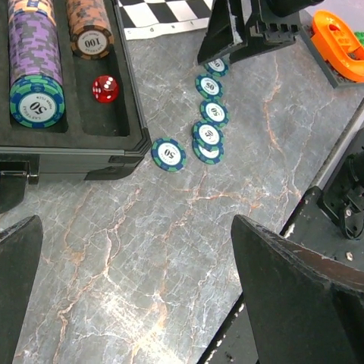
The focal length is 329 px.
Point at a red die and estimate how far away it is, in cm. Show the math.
Position in the image: (105, 88)
Endpoints: (105, 75), (105, 103)
Size in the image = 103 - 75 = 28 px
True size: about 2.4 cm
Distance = focal length * true size / size in the image = 329 * 2.4 / 28 = 28.2 cm
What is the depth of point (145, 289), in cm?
28.5
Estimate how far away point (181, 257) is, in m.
0.310
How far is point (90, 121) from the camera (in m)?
0.286
